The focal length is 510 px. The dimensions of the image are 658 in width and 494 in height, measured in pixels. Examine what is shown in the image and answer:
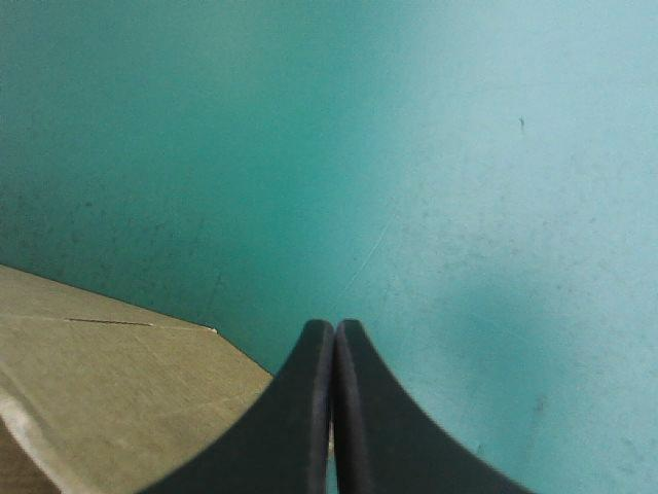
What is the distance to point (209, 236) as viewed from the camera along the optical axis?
0.324 metres

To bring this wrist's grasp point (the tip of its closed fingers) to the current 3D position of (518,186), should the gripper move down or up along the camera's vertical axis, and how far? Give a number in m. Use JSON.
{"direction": "up", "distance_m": 0.051}

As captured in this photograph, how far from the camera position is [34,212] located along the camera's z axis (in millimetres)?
372

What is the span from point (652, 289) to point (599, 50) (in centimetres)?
12.4

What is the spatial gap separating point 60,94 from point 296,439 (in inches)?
15.07

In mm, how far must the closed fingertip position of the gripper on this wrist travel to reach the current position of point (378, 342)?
166

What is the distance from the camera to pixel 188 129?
1.111 ft

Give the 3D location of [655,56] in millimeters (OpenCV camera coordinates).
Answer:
(166, -85, 259)

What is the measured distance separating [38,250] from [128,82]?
0.136 meters

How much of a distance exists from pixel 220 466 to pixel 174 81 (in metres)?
0.323

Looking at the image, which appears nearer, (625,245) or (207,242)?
(625,245)

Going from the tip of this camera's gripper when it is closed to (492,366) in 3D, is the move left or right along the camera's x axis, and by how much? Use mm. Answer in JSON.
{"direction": "right", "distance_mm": 84}

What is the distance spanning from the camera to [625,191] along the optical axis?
0.837 ft

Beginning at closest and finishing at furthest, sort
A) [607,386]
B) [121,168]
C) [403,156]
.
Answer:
[607,386]
[403,156]
[121,168]

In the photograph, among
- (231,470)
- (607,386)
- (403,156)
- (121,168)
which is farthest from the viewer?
(121,168)

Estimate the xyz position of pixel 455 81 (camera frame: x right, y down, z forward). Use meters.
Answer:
(0.072, -0.080, 0.288)

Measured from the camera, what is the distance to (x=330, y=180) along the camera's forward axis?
30.3 centimetres

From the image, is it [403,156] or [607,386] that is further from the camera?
[403,156]

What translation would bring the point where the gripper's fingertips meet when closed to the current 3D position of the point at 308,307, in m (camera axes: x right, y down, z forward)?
(-0.012, 0.017, 0.175)

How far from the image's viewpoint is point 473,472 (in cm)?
6.4

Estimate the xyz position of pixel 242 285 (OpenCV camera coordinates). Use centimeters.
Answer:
(-5.3, 3.8, 31.2)

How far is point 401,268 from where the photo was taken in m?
0.284

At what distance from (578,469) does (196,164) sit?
0.273m

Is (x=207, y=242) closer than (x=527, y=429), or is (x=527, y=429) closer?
(x=527, y=429)

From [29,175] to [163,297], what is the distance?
0.149 meters

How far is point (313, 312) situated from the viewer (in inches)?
11.67

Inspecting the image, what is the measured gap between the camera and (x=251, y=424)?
0.076 m
